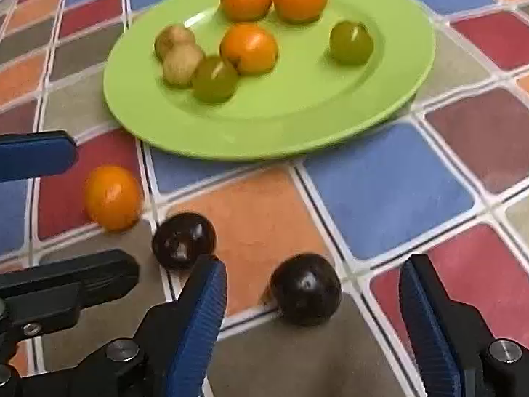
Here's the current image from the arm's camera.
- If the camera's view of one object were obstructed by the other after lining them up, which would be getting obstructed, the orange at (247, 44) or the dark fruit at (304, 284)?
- the orange
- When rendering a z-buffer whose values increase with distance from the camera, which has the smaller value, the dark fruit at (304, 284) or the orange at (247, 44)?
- the dark fruit
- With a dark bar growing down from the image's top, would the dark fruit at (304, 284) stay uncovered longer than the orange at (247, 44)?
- yes
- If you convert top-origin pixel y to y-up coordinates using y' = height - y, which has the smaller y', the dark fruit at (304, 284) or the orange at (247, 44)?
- the dark fruit
